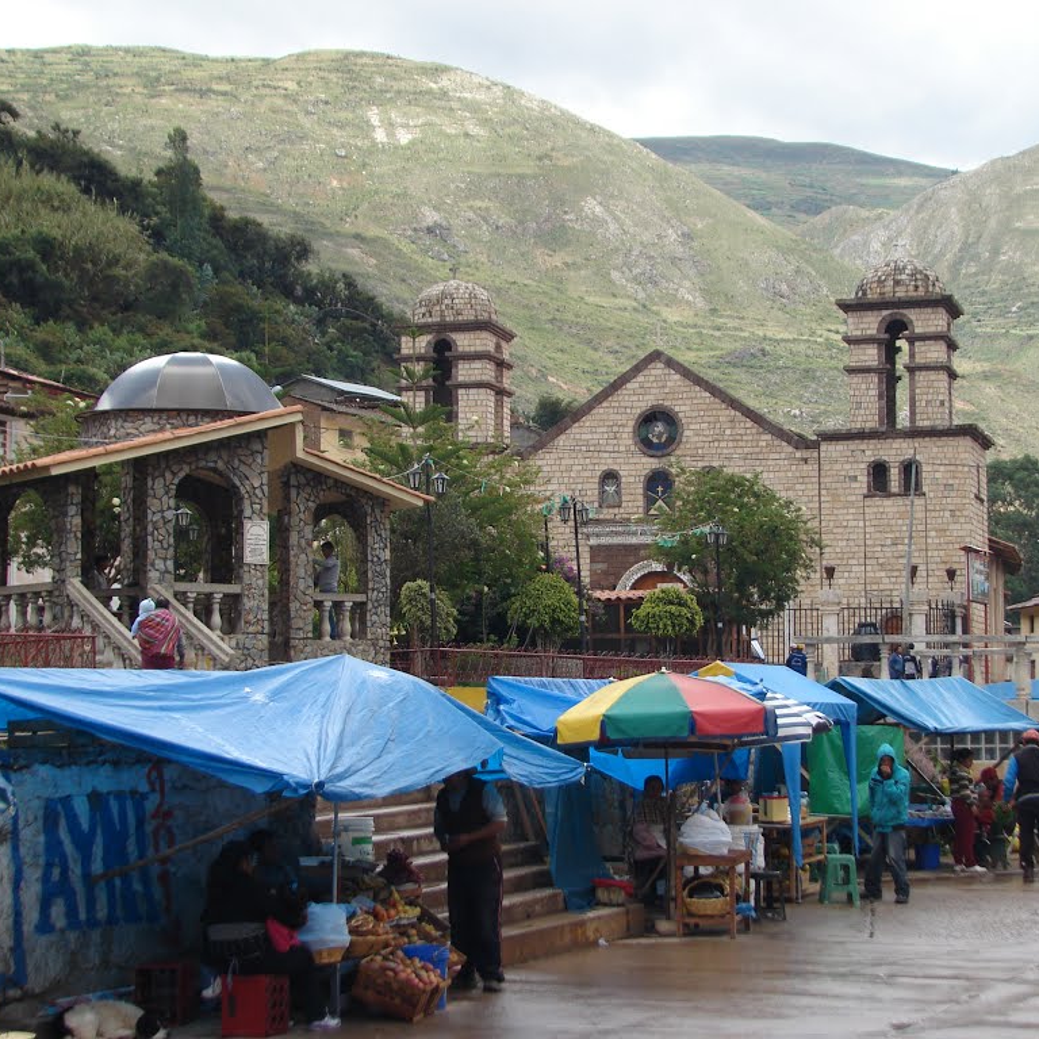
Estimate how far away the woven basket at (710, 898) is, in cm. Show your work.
Edges: (682, 898), (730, 898)
Physical size ≈ 38.6 cm
Size in the image = 730 - 682 = 48 px
Focal length ≈ 1750 px
Depth = focal length × physical size / size in the image = 1750 × 38.6 / 48 = 1407.3 cm
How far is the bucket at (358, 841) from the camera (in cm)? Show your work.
Edges: (356, 815), (356, 861)
Physical size ≈ 30.1 cm
Size in the image = 861 - 815 = 46 px
Depth = focal length × physical size / size in the image = 1750 × 30.1 / 46 = 1145.1 cm
